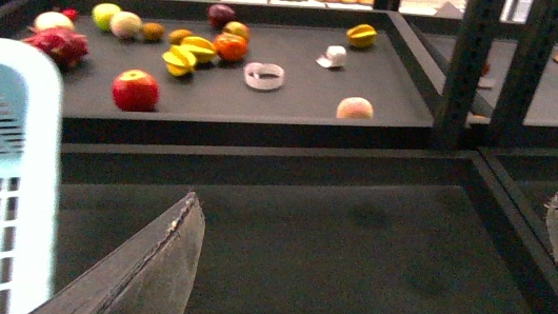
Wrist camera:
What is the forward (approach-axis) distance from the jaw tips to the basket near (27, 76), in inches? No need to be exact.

6 in

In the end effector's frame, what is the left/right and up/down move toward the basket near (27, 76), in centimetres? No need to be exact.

20 cm to the left, then 4 cm down

